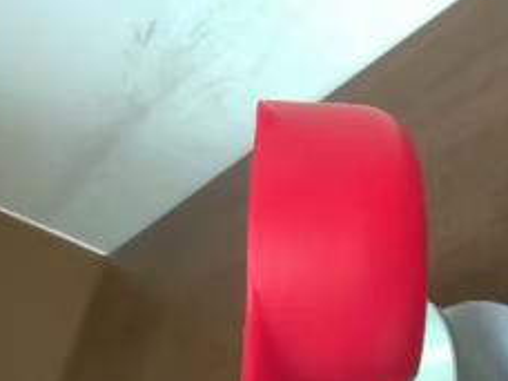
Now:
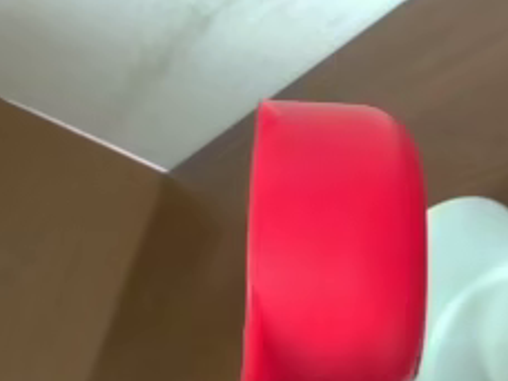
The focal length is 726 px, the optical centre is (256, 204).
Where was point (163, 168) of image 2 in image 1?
[103, 250]
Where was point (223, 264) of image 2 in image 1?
[163, 347]
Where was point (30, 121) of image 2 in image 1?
out of view
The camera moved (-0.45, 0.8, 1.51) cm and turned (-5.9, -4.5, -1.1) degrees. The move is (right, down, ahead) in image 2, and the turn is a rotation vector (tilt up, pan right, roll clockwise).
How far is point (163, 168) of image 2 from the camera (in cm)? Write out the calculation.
In image 1: (103, 250)
Lens distortion: small
Corrected for the turn = (103, 250) rotated by (5.9, 4.5, 1.1) degrees = (162, 173)
Disparity in y = 173 - 168 = 5 px, too small to triangulate
Depth by eye ≈ 114.6 cm
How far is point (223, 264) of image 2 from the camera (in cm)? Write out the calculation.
In image 1: (163, 347)
Lens distortion: small
Corrected for the turn = (163, 347) rotated by (5.9, 4.5, 1.1) degrees = (220, 269)
Disparity in y = 269 - 264 = 5 px, too small to triangulate
Depth by eye ≈ 76.2 cm
